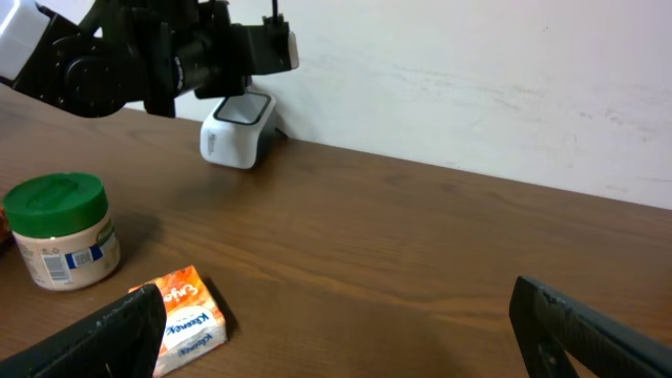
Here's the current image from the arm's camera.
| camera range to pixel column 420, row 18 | 0.51 m. |
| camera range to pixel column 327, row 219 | 0.42 m. |
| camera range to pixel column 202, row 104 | 0.64 m. |
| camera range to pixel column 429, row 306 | 0.32 m. |
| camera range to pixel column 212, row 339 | 0.25 m. |
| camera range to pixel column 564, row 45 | 0.49 m. |
